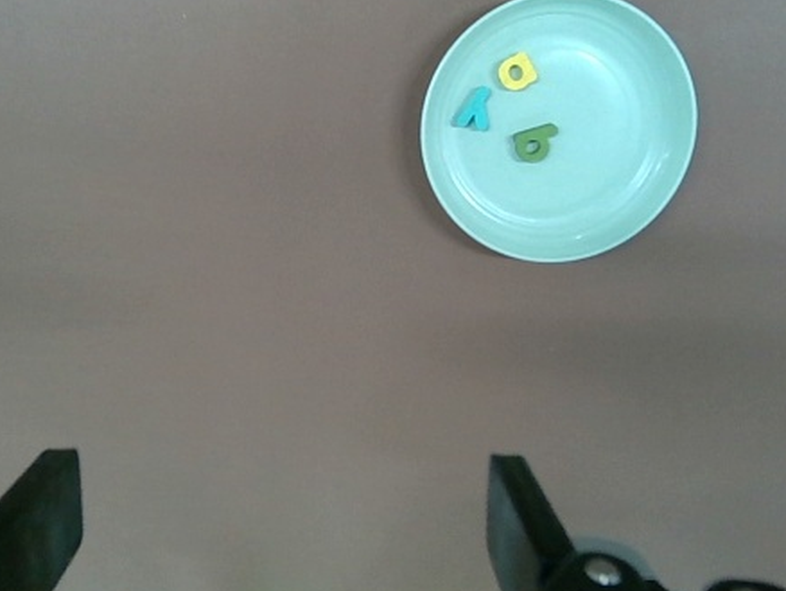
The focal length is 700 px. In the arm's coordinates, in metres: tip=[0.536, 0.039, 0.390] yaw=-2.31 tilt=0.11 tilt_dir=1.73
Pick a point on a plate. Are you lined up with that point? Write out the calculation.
Plate: at (553, 167)
Where the gripper would land: (351, 191)
Error right in the image ≈ 0.156 m
Error up in the image ≈ 0.019 m
Image right, in the arm's axes = (cos(yaw), sin(yaw)) = (cos(-2.31), sin(-2.31)) = (-0.674, -0.739)
Image up, in the arm's axes = (-sin(yaw), cos(yaw)) = (0.739, -0.674)
Move = error right × image right + error up × image up = 0.156 × (-0.674, -0.739) + 0.019 × (0.739, -0.674) = (-0.091, -0.128) m
Target = tip + move = (0.536, 0.039) + (-0.091, -0.128) = (0.445, -0.089) m
Distance to move = √((-0.091)² + (-0.128)²) = 0.157 m
Lined up (within 0.02 m)? 0.157 ≥ 0.02, so no
